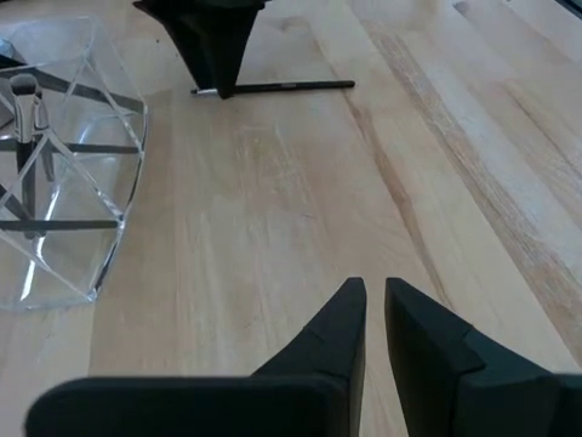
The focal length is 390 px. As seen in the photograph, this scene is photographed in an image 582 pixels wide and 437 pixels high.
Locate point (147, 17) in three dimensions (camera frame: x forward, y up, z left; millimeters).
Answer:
(463, 227, 161)

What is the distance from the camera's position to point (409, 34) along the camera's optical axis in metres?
0.360

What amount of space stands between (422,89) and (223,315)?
230 mm

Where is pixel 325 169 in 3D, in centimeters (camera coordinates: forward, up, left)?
(27.2, 3.4, -2.5)

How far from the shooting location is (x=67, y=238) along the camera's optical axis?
0.275 m

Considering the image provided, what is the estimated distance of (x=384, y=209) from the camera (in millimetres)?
243

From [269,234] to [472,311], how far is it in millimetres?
125

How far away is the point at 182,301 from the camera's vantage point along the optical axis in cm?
22.9

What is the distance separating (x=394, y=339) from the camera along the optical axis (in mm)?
90

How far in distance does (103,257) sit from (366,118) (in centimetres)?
20.6

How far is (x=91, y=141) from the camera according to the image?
32.8 cm

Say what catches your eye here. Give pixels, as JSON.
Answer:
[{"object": "clear holder", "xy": [33, 182]}]

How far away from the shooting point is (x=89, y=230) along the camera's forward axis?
27.7 centimetres

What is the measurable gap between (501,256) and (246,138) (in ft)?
0.649

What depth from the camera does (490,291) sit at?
0.647 ft

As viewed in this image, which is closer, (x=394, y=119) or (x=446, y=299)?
(x=446, y=299)

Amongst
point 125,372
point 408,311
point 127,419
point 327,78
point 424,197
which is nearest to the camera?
point 127,419

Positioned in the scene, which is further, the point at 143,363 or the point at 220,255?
the point at 220,255
